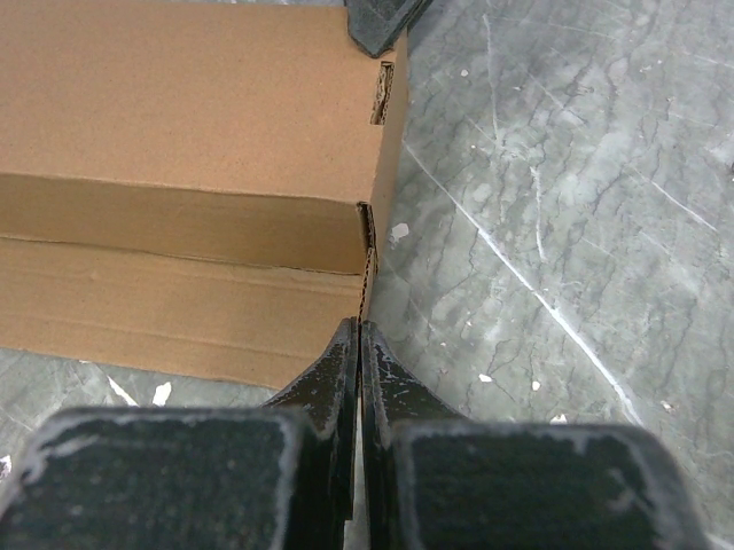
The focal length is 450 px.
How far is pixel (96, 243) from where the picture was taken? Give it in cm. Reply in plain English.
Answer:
Pixel (96, 243) sits about 17.8 centimetres away.
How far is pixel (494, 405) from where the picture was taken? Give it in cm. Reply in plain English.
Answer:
Pixel (494, 405) sits about 15.6 centimetres away.
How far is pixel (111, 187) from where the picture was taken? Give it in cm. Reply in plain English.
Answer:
Pixel (111, 187) sits about 14.3 centimetres away.
